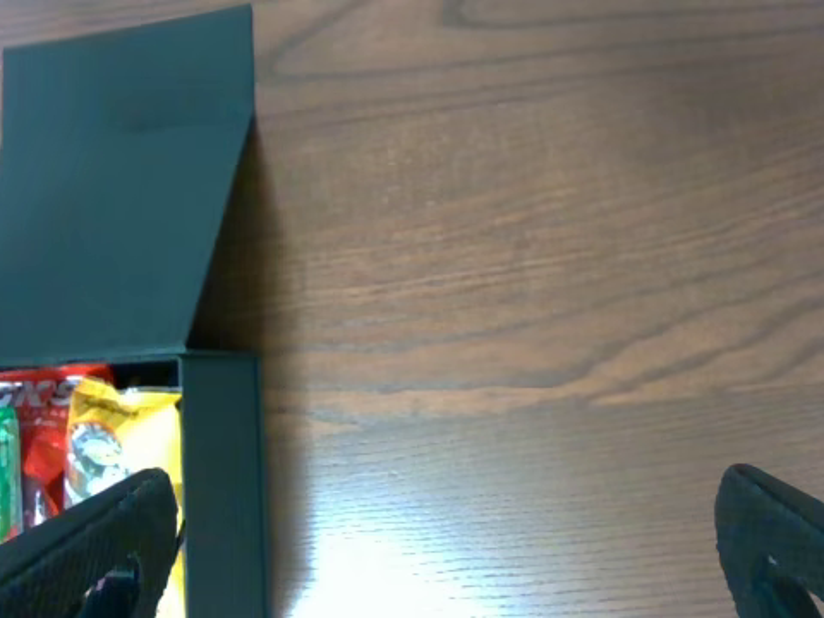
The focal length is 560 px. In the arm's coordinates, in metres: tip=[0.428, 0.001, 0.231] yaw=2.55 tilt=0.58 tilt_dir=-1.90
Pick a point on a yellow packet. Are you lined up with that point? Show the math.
Yellow packet: pixel (124, 423)
Going straight down, the gripper lands at: (507, 416)
Offset right in the picture: about -0.191 m
Offset up in the picture: about -0.002 m
Picture right, in the arm's axes = (cos(yaw), sin(yaw)) = (cos(2.55), sin(2.55)) = (-0.830, 0.558)
Picture up, in the arm's axes = (-sin(yaw), cos(yaw)) = (-0.558, -0.830)
Move = offset right * picture right + offset up * picture up = -0.191 * (-0.830, 0.558) + (-0.002) * (-0.558, -0.830) = (0.160, -0.105) m
New position = tip + move = (0.428, 0.001) + (0.160, -0.105) = (0.588, -0.104) m
Length of the move = sqrt(0.160^2 + (-0.105)^2) = 0.191 m
Lined up (within 0.02 m)? 0.191 >= 0.02, so no
